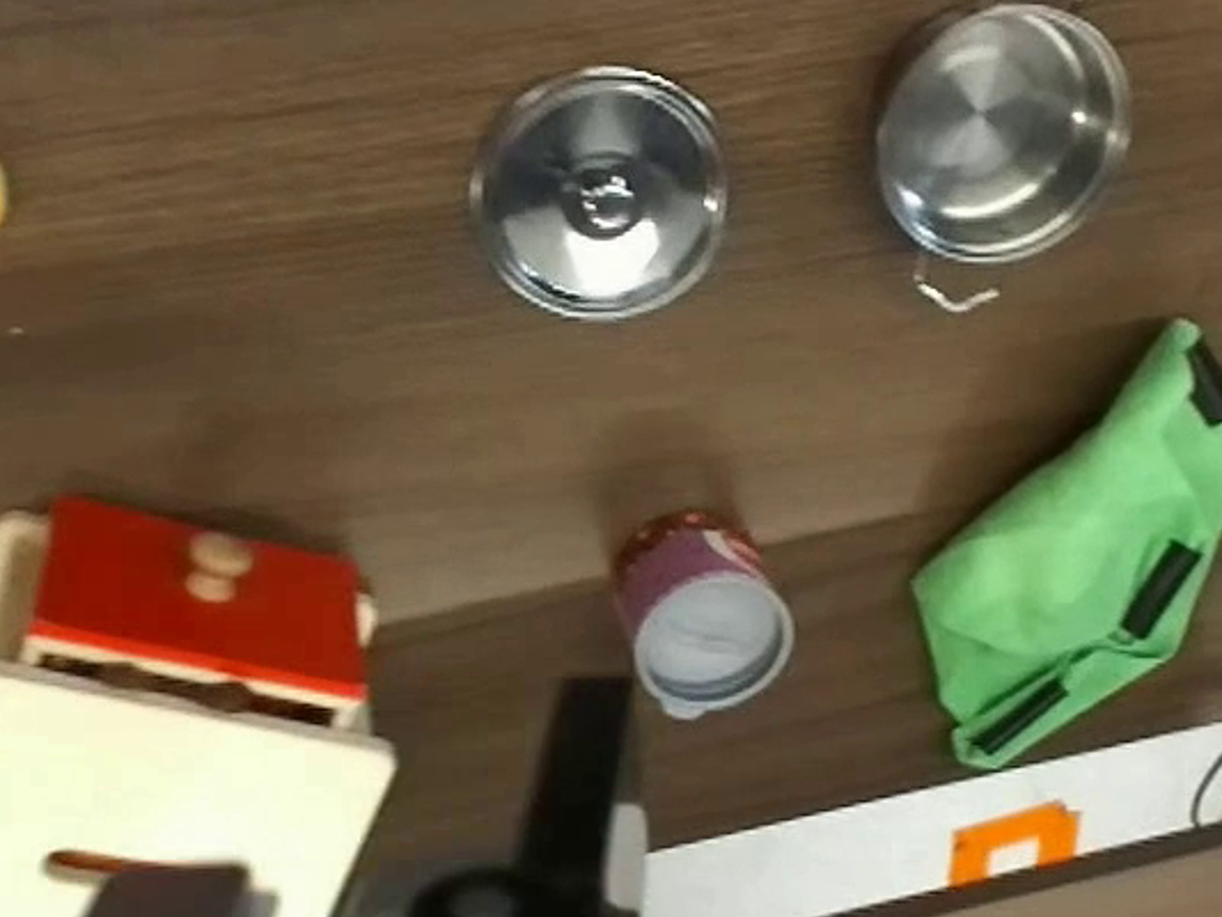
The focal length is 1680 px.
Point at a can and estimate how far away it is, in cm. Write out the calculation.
Pixel: (709, 613)
Opposite edges: (661, 516), (736, 704)
Size in pixels = √((736 − 661)² + (704 − 516)²) = 202 px
Actual size ≈ 8.7 cm
Distance from the camera = focal length × actual size ÷ size in pixels = 1680 × 8.7 ÷ 202 = 72.4 cm
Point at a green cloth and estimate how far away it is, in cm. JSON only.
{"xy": [1094, 551], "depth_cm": 76.4}
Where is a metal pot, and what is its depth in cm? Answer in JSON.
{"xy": [1005, 136], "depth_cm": 66.4}
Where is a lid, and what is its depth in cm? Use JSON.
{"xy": [599, 193], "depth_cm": 63.7}
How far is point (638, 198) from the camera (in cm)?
64.2
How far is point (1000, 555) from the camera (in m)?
0.758
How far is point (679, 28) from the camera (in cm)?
62.0
